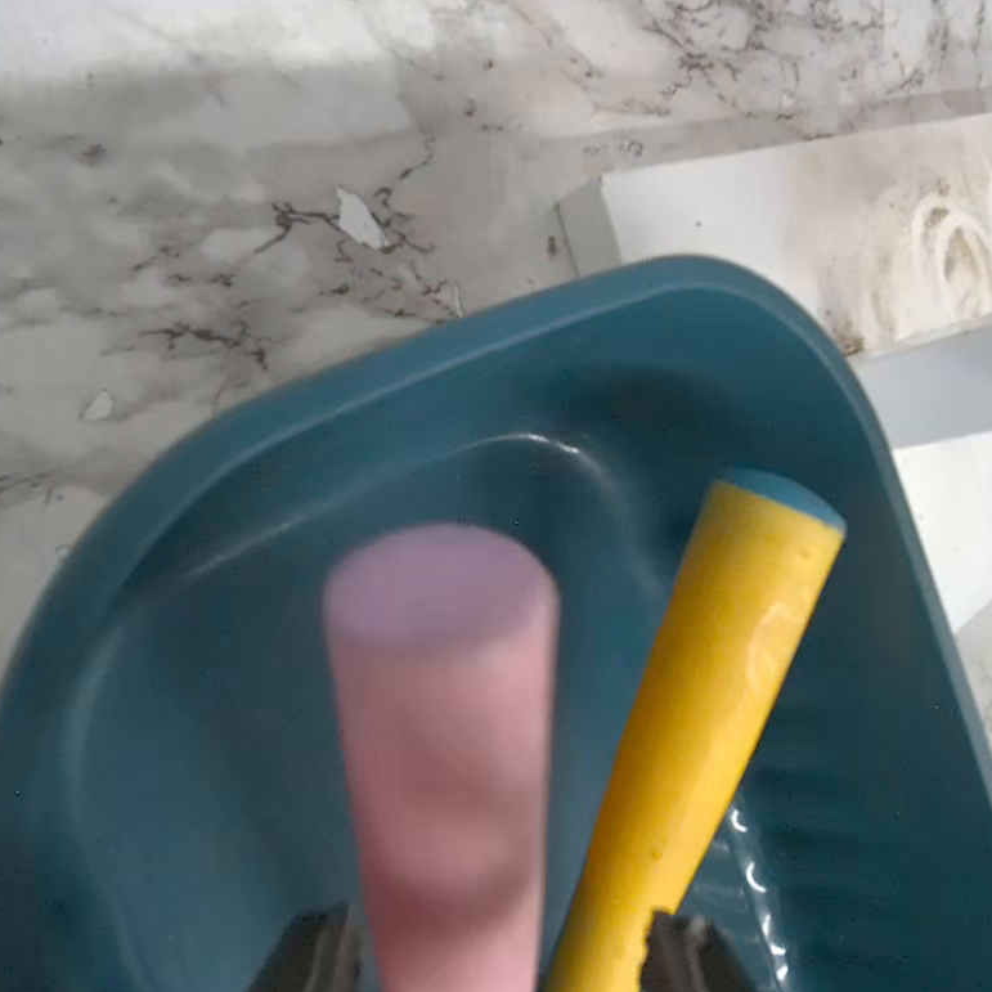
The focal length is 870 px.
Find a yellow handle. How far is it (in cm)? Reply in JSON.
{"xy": [766, 534], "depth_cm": 13.7}
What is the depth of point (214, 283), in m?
0.17
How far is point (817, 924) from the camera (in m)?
0.21
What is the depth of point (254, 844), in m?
0.15
